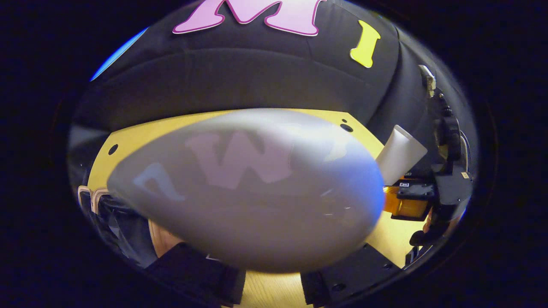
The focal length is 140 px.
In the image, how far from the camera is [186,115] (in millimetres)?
358
